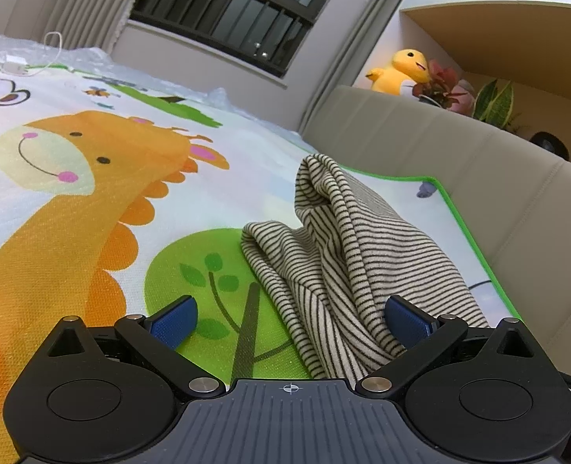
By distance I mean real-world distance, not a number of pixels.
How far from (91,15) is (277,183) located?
207.3 cm

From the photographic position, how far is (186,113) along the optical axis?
1.812 ft

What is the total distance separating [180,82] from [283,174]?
5.838ft

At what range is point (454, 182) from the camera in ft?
1.803

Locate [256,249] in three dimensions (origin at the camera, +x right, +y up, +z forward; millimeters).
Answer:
(-22, -13, 215)

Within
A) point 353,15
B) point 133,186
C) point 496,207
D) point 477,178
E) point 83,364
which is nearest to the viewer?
point 83,364

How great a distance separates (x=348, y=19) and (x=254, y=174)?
2.083 meters

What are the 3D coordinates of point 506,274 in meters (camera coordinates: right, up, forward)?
(0.373, -0.074, 0.386)

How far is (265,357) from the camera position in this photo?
0.477 ft

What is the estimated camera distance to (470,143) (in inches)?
21.09

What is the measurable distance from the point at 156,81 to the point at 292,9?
1524 millimetres

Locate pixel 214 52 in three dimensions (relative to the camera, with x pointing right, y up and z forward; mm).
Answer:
(-502, 1258, 1739)

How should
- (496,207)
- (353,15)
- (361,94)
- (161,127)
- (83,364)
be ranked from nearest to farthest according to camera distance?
(83,364), (161,127), (496,207), (361,94), (353,15)

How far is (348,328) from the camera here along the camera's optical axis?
135 mm

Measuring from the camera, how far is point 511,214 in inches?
16.16

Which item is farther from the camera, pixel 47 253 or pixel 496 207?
pixel 496 207

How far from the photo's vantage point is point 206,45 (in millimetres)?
1737

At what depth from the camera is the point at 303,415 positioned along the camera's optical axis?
51mm

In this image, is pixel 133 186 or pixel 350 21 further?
pixel 350 21

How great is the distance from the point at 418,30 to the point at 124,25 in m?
1.870

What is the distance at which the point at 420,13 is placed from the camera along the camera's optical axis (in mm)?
983

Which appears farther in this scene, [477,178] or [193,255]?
[477,178]

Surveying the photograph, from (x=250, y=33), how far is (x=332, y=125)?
1.347 metres
